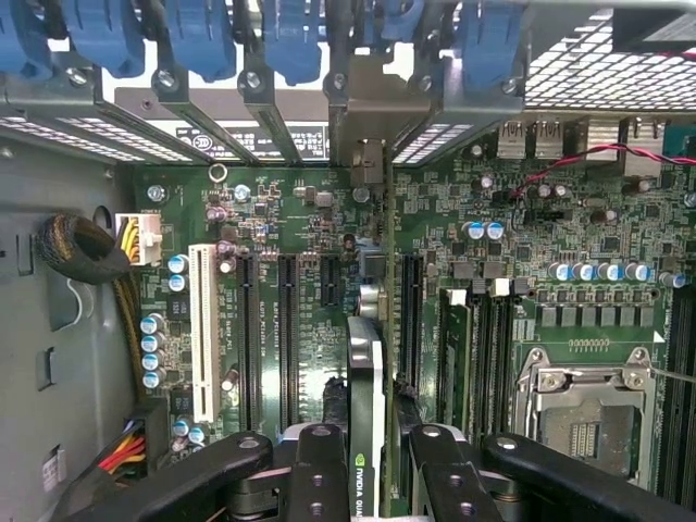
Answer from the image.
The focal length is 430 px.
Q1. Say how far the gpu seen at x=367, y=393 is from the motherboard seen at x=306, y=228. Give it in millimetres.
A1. It's about 106 mm.

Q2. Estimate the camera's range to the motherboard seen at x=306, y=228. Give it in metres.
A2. Looks like 0.213 m.

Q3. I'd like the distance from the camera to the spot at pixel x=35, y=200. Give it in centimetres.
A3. Its depth is about 14.9 cm.

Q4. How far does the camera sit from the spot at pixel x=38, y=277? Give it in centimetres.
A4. That's 15.1 cm.

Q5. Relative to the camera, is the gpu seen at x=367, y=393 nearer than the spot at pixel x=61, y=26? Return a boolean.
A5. false

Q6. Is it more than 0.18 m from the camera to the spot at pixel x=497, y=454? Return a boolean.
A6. false

